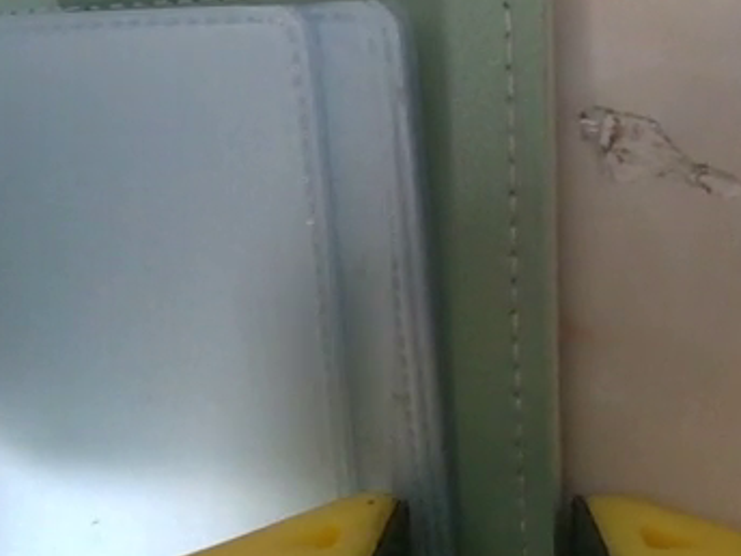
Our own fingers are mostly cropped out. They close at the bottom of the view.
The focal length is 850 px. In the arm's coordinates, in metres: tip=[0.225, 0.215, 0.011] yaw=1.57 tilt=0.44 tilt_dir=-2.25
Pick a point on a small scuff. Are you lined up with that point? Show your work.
Small scuff: pixel (632, 145)
Where the gripper would land: (492, 534)
Gap right in the picture ≈ 0.014 m
Gap up in the picture ≈ 0.043 m
Picture right, in the arm's axes = (cos(yaw), sin(yaw)) = (cos(1.57), sin(1.57)) = (0.001, 1.000)
Picture up, in the arm's axes = (-sin(yaw), cos(yaw)) = (-1.000, 0.001)
Move = gap right · picture right + gap up · picture up = 0.014 · (0.001, 1.000) + 0.043 · (-1.000, 0.001) = (-0.043, 0.014) m
Goal = tip + move = (0.225, 0.215) + (-0.043, 0.014) = (0.182, 0.229) m
Length of the move = √((-0.043)² + 0.014²) = 0.045 m
Lined up (within 0.02 m)? 0.045 ≥ 0.02, so no
